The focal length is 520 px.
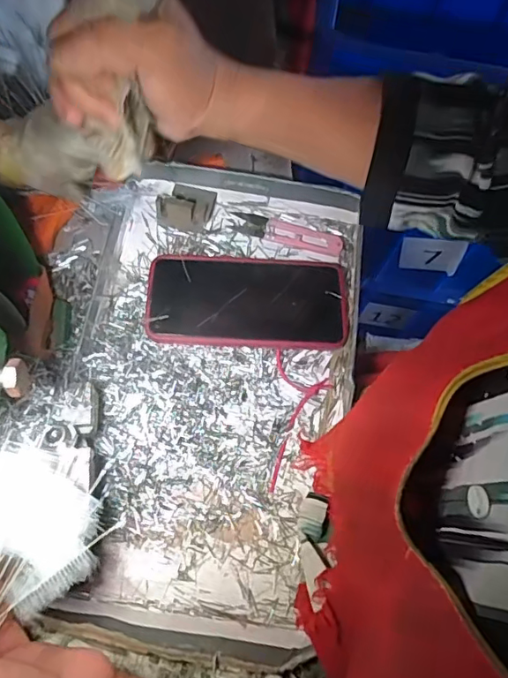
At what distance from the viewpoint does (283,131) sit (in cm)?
31.9

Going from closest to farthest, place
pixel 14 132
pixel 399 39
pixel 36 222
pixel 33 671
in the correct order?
pixel 33 671, pixel 14 132, pixel 36 222, pixel 399 39

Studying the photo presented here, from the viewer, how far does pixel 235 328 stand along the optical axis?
415 millimetres

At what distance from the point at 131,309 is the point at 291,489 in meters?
0.190

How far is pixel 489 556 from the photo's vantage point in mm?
201

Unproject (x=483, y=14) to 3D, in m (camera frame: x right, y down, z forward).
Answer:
(0.447, -0.631, 1.018)

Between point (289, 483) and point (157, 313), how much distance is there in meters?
0.165

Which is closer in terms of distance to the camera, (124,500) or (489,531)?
(489,531)

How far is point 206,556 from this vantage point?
1.189 ft

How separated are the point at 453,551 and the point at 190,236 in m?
0.329

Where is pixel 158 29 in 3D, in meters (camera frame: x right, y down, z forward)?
(-0.046, -0.149, 0.252)

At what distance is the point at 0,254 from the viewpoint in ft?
1.181

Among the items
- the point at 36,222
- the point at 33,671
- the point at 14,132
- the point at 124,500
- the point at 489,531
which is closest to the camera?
the point at 489,531

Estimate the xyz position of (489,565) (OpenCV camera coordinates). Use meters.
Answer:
(0.089, 0.086, 0.199)

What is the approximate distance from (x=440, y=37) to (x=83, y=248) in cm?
81.9

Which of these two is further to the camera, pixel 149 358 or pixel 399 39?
pixel 399 39

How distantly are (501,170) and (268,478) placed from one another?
0.841ft

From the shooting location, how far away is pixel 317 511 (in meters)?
0.311

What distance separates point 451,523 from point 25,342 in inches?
10.80

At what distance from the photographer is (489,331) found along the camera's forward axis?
226mm

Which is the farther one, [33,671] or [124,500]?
[124,500]

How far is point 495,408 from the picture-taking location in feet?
0.707

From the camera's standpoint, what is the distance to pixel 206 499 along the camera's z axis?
377mm
